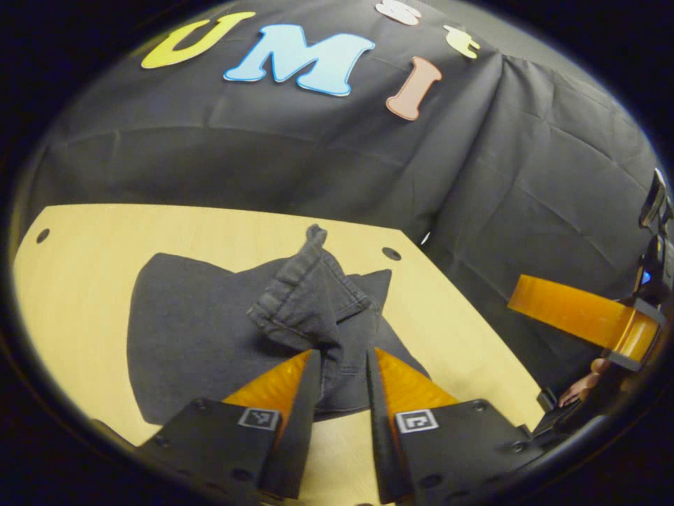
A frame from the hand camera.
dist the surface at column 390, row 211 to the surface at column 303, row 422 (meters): 0.822
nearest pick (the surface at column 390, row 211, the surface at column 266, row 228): surface at column 266, row 228
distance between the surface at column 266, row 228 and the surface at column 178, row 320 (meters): 0.304
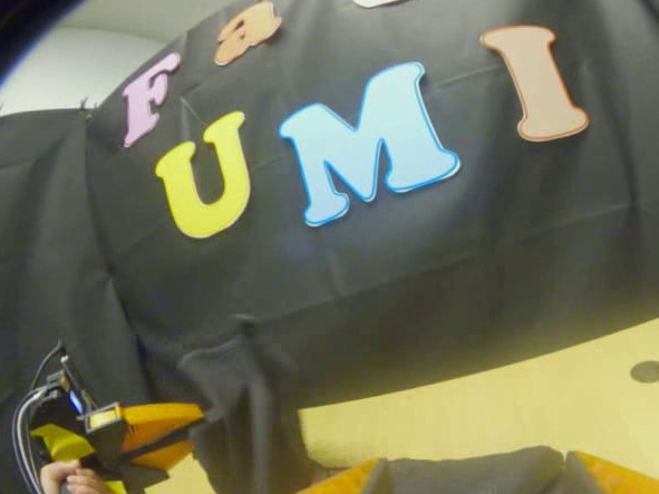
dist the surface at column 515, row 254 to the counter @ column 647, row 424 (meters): 0.450
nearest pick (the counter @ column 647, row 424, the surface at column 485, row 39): counter @ column 647, row 424
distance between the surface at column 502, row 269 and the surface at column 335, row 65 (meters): 0.649
